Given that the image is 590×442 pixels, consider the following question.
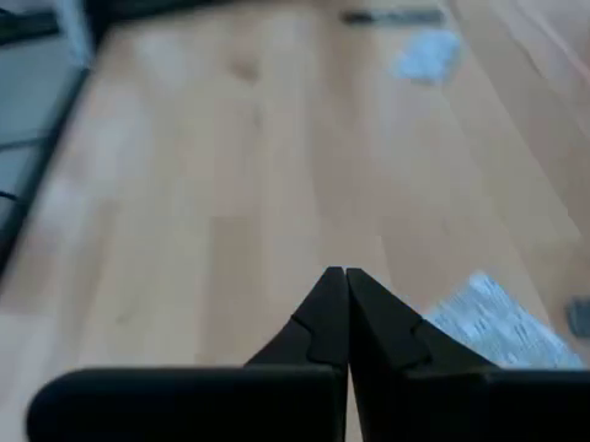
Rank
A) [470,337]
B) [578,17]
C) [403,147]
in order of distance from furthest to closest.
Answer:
[578,17] > [403,147] > [470,337]

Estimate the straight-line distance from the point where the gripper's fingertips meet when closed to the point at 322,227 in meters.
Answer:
0.215

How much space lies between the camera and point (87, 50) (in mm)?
564

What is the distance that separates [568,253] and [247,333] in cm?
23.2

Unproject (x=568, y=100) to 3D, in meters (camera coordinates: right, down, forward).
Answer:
(0.253, -0.112, 0.357)

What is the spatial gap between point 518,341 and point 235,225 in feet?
0.741

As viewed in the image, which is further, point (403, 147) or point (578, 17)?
point (578, 17)

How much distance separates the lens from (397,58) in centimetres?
44.0

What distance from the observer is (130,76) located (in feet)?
1.706

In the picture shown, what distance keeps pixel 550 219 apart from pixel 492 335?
0.107 m

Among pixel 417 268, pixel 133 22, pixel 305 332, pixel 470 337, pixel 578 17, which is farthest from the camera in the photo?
pixel 133 22

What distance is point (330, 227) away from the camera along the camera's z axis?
1.057ft

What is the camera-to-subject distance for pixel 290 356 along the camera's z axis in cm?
6.1

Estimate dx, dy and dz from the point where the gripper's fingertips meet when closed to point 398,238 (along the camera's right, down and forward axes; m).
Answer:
(0.065, -0.004, 0.195)

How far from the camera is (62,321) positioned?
0.317 meters

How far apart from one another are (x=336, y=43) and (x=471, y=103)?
188 mm

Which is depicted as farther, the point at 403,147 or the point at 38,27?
the point at 38,27

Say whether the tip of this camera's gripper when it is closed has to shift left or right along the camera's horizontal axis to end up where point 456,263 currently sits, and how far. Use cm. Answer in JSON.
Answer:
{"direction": "right", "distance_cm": 10.2}

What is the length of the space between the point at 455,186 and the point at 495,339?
0.424 feet

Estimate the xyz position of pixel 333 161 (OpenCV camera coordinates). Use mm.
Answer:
(36, -55, 365)

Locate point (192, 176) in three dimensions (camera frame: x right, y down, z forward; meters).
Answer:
(-0.098, -0.043, 0.388)

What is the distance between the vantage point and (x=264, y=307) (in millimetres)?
291

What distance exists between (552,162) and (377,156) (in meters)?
0.143

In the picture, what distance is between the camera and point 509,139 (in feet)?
1.122

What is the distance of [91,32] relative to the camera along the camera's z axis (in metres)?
0.585

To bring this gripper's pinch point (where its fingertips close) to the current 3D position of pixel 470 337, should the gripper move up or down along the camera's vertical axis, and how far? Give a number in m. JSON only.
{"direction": "down", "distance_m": 0.057}

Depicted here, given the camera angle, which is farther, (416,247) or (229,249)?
(229,249)
